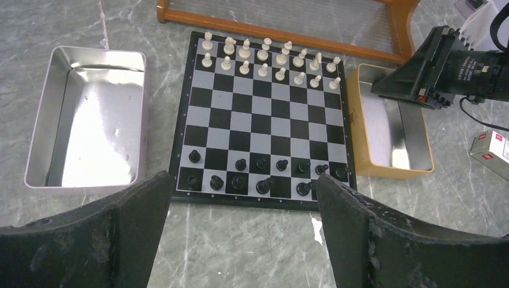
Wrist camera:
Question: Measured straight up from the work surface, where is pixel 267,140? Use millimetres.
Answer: 16

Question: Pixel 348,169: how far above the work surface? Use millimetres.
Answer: 16

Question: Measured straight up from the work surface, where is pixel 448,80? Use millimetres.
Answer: 147

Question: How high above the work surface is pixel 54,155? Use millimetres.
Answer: 0

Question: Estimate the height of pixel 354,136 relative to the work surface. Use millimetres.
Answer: 24

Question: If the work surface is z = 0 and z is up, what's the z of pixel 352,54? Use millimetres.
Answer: 0

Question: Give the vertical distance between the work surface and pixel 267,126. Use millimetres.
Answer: 16

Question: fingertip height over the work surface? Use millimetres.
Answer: 225

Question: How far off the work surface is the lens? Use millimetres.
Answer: 369

